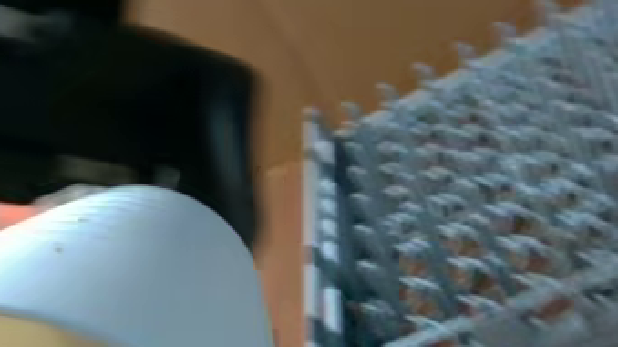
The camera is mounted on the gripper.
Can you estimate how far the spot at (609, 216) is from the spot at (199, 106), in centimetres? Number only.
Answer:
45.0
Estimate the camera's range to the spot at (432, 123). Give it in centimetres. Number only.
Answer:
79.3
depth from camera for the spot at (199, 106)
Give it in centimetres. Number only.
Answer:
20.6
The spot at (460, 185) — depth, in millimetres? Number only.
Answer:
663
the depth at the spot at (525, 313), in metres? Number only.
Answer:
0.411
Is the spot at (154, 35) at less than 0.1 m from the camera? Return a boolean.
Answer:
false
